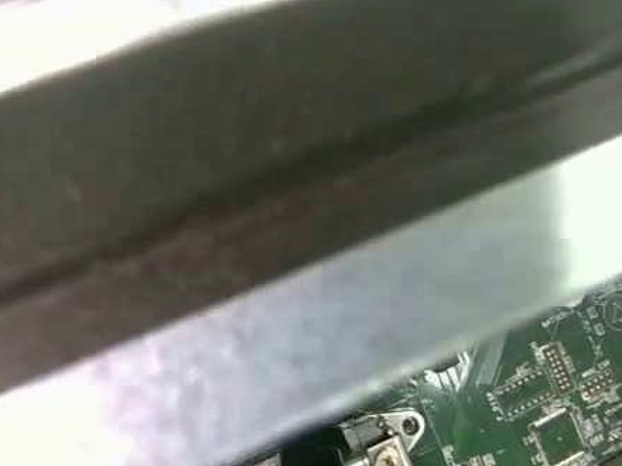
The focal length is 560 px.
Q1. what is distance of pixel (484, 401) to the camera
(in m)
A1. around 0.187 meters

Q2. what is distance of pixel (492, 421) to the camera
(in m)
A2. around 0.186 meters

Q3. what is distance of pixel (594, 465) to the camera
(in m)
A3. around 0.192 meters

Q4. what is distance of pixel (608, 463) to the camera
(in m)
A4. around 0.191 meters

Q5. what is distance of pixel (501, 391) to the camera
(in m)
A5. around 0.188 meters

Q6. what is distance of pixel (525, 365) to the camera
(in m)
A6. around 0.191 meters

